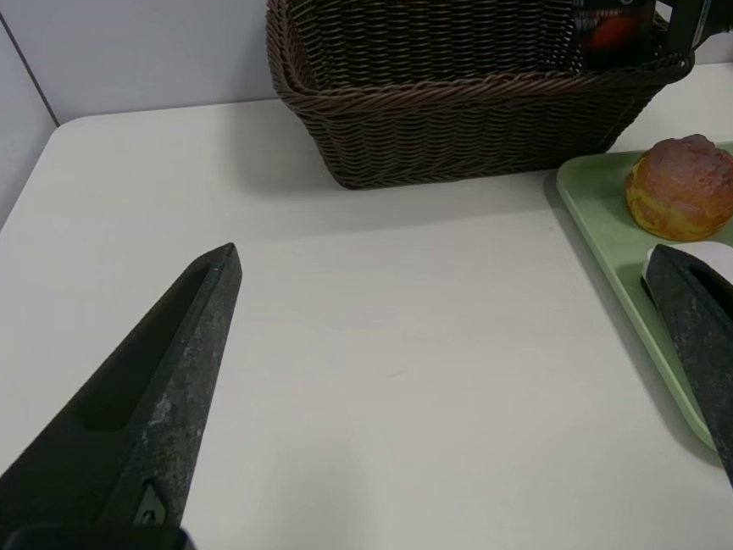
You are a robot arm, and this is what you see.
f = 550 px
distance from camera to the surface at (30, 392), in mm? about 324 mm
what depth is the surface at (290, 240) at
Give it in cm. about 39.9 cm
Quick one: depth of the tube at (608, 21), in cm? about 35.7 cm
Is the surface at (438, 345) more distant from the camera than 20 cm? yes
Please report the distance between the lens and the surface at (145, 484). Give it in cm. about 7.4 cm
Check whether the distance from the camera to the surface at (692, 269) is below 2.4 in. no
